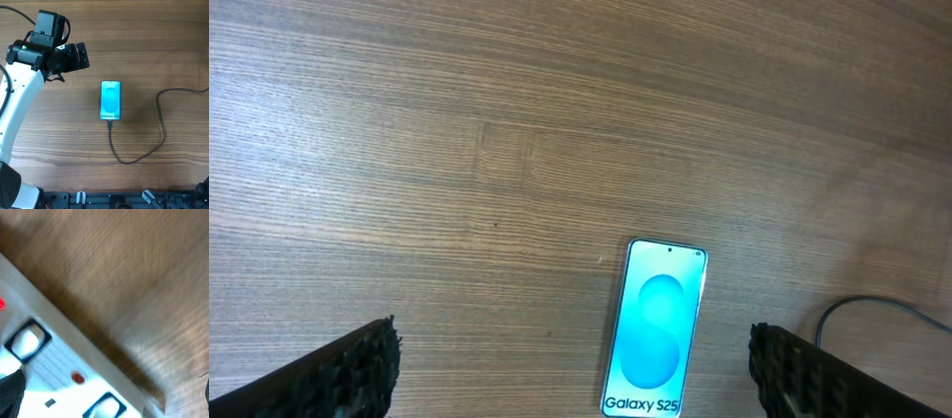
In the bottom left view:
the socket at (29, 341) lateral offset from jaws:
Left: 4.1 cm
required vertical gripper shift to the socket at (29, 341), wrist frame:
Up: 2.1 cm
